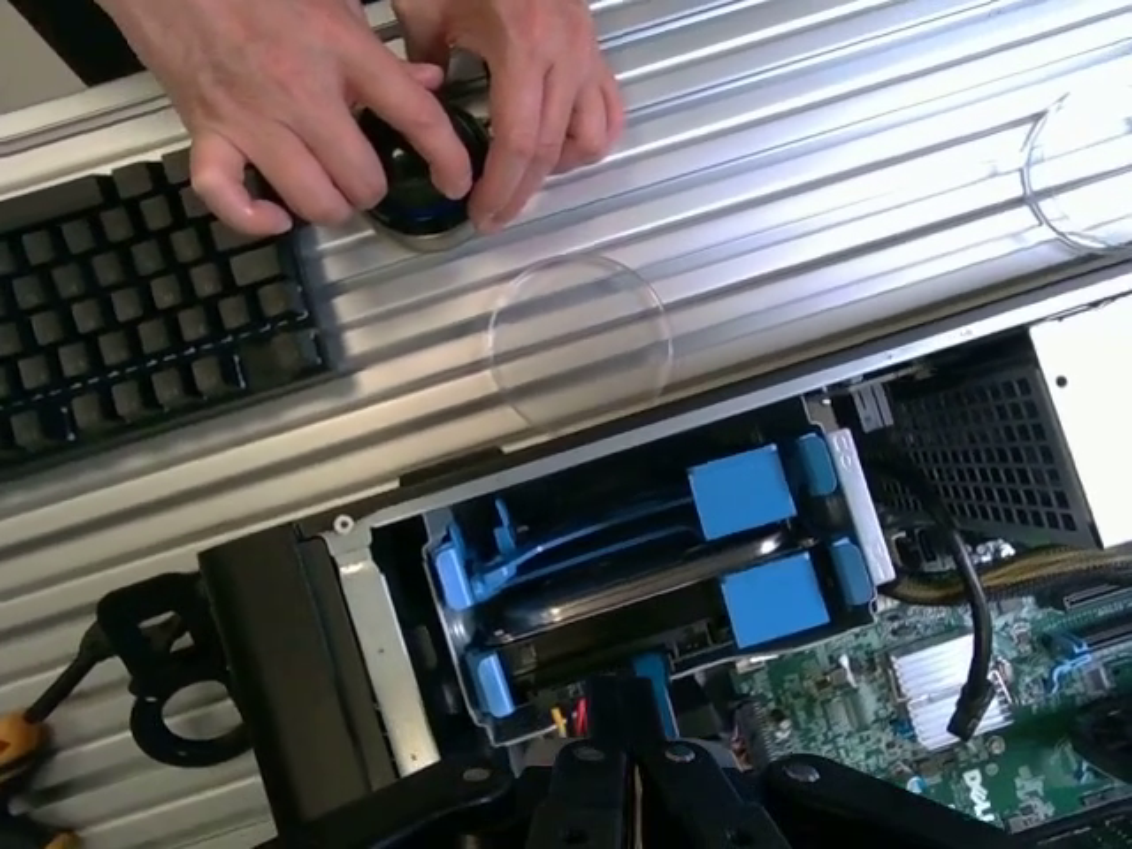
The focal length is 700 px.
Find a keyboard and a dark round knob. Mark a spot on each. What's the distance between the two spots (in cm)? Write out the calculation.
Keyboard: pixel (151, 319), depth ≈ 32.3 cm
Dark round knob: pixel (414, 211), depth ≈ 32.6 cm
Offset in the image plane ≈ 13.3 cm
Depth offset = 32.6 − 32.3 = 0.3 cm
Straight-line distance = √(offset in the image plane² + depth offset²) = √(13.3² + 0.3²) = 13.3 cm
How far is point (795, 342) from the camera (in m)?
0.361
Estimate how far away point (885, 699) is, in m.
0.328
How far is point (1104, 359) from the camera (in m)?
0.186
